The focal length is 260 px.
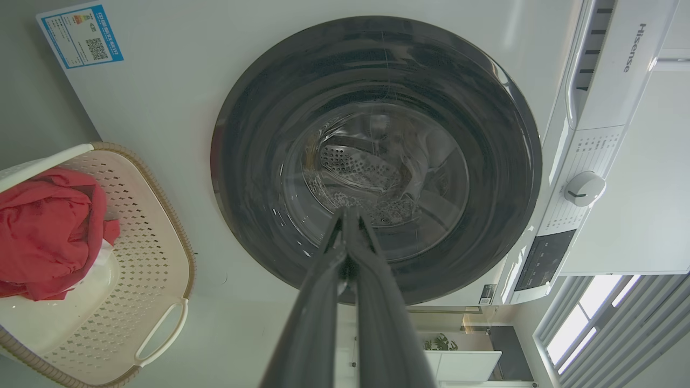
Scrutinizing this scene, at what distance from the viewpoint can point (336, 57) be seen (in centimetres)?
30.9

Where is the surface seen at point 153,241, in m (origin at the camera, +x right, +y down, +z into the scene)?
(-0.332, 0.065, 0.438)

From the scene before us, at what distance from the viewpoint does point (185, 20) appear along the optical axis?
0.317m

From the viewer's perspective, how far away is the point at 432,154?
38.7 centimetres

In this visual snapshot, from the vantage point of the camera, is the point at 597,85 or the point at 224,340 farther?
the point at 224,340

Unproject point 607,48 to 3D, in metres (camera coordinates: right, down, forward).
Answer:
(0.315, -0.188, 0.292)

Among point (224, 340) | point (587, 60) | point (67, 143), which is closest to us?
point (587, 60)

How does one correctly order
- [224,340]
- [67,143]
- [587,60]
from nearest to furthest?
1. [587,60]
2. [67,143]
3. [224,340]

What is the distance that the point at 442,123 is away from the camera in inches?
13.66

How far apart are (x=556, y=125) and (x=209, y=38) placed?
0.475 metres

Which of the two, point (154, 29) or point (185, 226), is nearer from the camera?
point (154, 29)

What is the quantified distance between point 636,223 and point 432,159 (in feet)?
1.326

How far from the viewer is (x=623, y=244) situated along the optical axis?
46.1cm

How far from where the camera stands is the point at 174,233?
1.418 feet

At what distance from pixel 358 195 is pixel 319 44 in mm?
245

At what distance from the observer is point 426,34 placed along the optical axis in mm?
291

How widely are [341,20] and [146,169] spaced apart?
1.116ft

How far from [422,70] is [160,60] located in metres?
0.350

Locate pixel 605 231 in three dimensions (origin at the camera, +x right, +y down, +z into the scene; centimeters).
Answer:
(46.9, 5.1, 45.1)

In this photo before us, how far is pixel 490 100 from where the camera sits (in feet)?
1.018

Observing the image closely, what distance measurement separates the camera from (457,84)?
310 mm

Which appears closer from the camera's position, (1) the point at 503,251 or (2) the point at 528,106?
(2) the point at 528,106

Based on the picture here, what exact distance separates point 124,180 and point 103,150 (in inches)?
2.68
